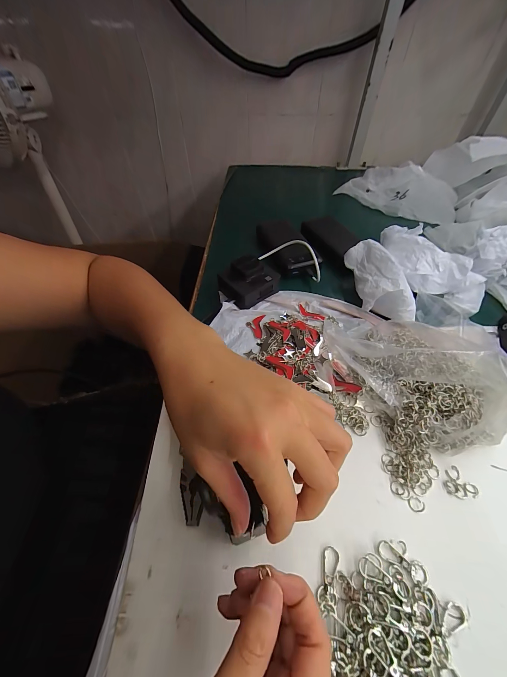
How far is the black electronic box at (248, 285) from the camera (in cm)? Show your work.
Endpoints: (229, 300), (267, 264)
True size ≈ 8.4 cm
Size in pixels = sqrt((267 - 229)^2 + (300 - 264)^2) = 52 px
Focal length ≈ 260 px
Depth = focal length * true size / size in pixels = 260 * 8.4 / 52 = 42.0 cm
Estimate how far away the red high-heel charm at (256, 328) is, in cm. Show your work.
Endpoints: (259, 315), (259, 339)
True size ≈ 3.6 cm
Size in pixels = 339 - 315 = 24 px
Depth = focal length * true size / size in pixels = 260 * 3.6 / 24 = 39.0 cm
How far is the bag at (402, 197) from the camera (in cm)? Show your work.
Endpoints: (334, 191), (455, 217)
True size ≈ 28.5 cm
Size in pixels = sqrt((455 - 334)^2 + (217 - 191)^2) = 124 px
Depth = focal length * true size / size in pixels = 260 * 28.5 / 124 = 59.8 cm
